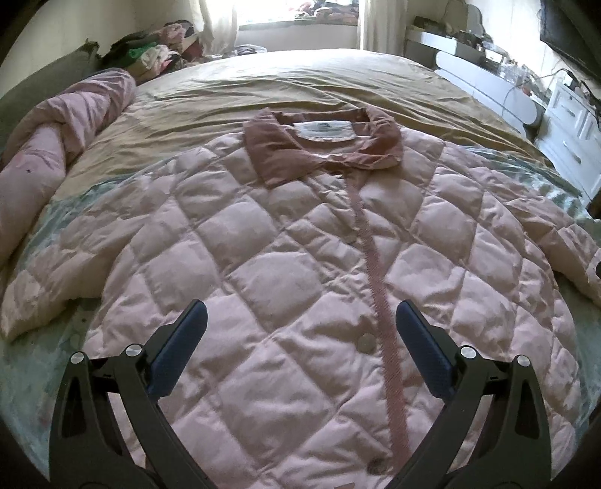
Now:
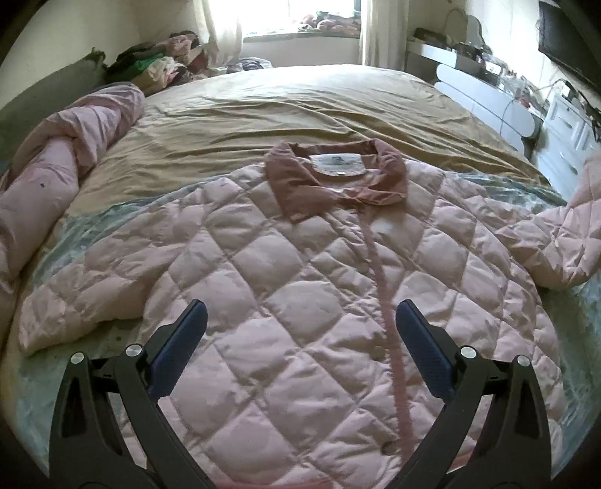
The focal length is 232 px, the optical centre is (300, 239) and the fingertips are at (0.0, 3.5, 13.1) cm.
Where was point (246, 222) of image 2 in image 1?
[217, 189]
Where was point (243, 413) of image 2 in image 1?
[193, 411]
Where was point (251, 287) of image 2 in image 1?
[215, 259]
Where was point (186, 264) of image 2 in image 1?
[148, 235]
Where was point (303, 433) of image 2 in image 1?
[264, 443]
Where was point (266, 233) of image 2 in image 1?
[238, 200]
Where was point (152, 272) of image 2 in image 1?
[114, 245]
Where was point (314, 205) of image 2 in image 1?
[294, 168]
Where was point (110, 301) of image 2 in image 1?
[73, 278]
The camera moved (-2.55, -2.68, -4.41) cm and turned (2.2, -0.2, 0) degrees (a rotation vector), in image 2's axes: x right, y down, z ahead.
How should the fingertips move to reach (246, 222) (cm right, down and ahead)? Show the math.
Match in image 1: (217, 189)
Lens distortion: too large to triangulate
Depth ≈ 30.6 cm
Right of the camera = (x - centre x) × depth / focal length = (246 - 300) × 30.6 / 232 = -7.1 cm
Down from the camera = (y - centre y) × depth / focal length = (222 - 239) × 30.6 / 232 = -2.2 cm
From the fingertips = (right, down, depth) - fingertips = (-7.1, -2.2, 30.6) - (0.0, 3.5, 13.1) = (-7.1, -5.7, 17.5) cm
Is that point where the fingertips would close? no
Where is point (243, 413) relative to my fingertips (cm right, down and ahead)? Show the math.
Match in image 1: (193, 411)
Lens distortion: too large to triangulate
Depth ≈ 15.6 cm
Right of the camera ≈ -4.9 cm
Down from the camera ≈ 15.2 cm
From the fingertips = (right, down, depth) - fingertips = (-4.9, 15.2, 15.6) - (0.0, 3.5, 13.1) = (-4.9, 11.7, 2.5) cm
Is that point where the fingertips would close? no
